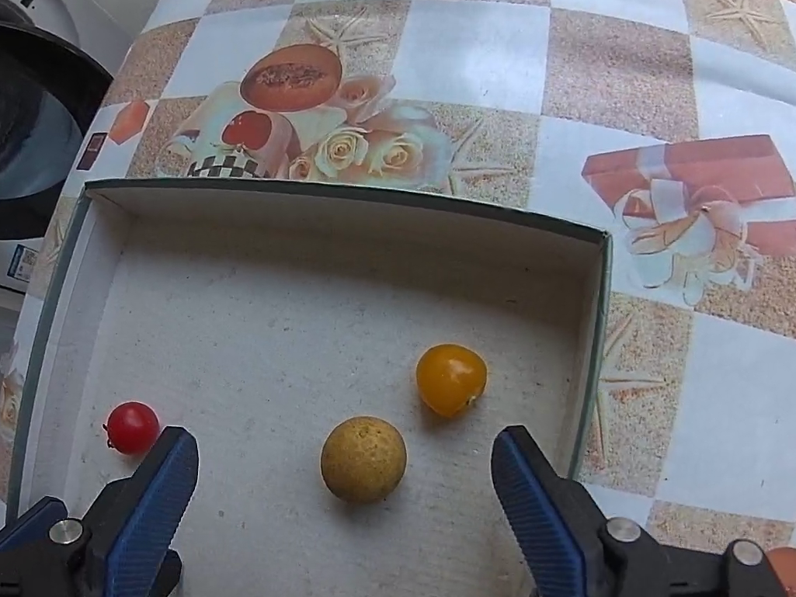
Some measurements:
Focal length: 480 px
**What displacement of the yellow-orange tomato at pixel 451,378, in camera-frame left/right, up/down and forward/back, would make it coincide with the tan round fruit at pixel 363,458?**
Left 26 mm; down 23 mm; back 2 mm

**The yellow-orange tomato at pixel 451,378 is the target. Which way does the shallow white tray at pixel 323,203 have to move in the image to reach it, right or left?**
Right

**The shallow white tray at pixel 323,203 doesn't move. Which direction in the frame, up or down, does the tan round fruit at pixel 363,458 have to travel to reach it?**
Up

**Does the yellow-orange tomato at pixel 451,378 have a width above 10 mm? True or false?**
True

